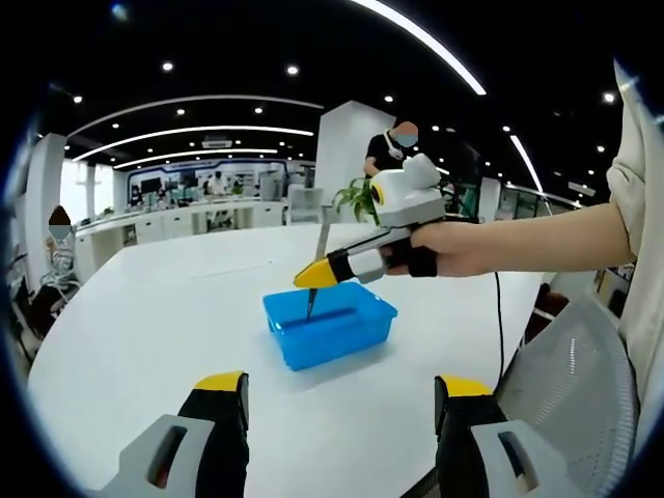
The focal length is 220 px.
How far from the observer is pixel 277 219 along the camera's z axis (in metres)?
2.693

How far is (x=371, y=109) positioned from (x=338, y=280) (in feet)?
11.997

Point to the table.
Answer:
(157, 312)

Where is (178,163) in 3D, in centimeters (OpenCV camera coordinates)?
(-400.4, -261.5, 367.3)

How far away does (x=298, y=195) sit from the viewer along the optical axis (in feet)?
9.366

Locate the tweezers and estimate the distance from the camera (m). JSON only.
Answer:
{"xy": [312, 296], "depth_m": 0.256}

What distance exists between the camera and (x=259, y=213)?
2560 millimetres

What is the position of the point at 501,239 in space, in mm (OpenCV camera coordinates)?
(155, -32, 174)

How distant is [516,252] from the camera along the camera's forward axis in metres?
0.168

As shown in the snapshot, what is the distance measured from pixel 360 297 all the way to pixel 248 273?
0.308 m

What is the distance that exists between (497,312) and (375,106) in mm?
3827

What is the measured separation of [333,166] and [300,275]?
3.357 meters

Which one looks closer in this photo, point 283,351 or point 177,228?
point 283,351

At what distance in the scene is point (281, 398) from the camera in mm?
204

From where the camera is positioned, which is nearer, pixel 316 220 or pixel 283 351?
pixel 283 351

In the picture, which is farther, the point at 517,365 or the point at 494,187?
the point at 494,187

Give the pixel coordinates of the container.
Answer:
[330, 325]

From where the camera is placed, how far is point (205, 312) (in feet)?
1.095

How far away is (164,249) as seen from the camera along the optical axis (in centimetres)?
65.8

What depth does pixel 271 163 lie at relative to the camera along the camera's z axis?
4.593 m
